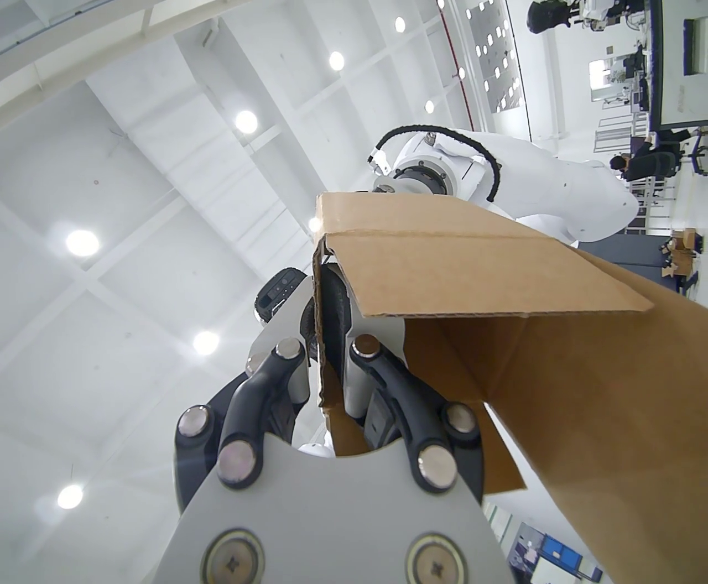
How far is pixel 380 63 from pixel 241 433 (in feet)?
19.33

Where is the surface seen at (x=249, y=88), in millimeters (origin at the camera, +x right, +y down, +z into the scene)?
(-1182, -2533, 3311)

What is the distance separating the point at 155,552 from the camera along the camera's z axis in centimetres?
335.6

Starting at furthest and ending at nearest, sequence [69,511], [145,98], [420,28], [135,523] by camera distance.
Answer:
[420,28] > [135,523] > [69,511] > [145,98]

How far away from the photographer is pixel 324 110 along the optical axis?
3934 millimetres

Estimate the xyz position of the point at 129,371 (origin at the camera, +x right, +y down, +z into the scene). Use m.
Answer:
(-2.346, 0.954, 2.887)

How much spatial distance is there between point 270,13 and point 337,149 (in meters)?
1.91

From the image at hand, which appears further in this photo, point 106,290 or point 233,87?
point 233,87

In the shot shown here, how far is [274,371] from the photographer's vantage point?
8.8 centimetres

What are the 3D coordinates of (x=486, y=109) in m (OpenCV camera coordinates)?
(3.417, -4.124, 5.929)

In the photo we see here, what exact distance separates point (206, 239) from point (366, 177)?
275.8cm

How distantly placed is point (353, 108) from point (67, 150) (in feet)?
12.25

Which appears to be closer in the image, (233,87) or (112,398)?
(112,398)

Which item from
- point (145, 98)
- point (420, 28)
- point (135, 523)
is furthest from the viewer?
point (420, 28)

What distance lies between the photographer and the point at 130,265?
8.920ft

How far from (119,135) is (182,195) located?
32.22 inches

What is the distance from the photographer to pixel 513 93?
5692 mm

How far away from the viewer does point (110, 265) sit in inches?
103.00

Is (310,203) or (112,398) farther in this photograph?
(310,203)

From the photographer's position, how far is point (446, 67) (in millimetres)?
5374

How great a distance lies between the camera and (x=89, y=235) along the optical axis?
2.49 m

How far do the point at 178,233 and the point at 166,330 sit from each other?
111.7 centimetres

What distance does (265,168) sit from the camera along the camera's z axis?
3.57 metres
